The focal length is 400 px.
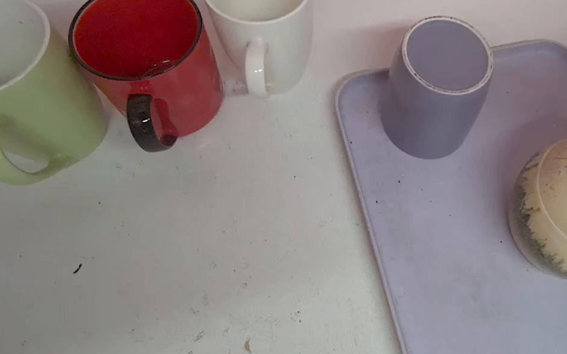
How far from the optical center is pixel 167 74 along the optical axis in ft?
1.017

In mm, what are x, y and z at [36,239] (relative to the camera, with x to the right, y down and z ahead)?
(-177, 42, 366)

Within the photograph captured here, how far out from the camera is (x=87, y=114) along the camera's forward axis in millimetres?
359

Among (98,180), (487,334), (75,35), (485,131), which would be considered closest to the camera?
(487,334)

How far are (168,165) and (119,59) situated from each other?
0.091 metres

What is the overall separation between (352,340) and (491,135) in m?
0.215

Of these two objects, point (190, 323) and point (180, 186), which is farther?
point (180, 186)

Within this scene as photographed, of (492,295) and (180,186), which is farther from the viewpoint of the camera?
(180,186)

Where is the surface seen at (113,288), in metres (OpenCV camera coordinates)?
(-0.117, 0.075, 0.343)

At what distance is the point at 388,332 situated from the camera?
0.300 m

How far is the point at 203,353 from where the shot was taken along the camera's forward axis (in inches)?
12.40

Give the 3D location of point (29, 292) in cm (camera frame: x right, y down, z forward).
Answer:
(-17.2, 7.6, 34.9)

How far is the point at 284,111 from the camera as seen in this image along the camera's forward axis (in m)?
0.388

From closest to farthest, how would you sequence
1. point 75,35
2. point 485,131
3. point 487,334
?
point 487,334
point 75,35
point 485,131

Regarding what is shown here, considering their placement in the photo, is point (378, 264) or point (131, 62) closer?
point (378, 264)

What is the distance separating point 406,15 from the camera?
0.423 metres

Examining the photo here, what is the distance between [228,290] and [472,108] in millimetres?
229

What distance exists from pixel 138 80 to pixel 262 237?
0.139 m

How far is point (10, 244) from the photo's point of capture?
1.202 feet

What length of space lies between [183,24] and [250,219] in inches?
6.33

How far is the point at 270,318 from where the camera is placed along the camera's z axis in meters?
0.317

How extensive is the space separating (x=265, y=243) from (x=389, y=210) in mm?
104

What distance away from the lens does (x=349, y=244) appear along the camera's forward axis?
0.330 metres
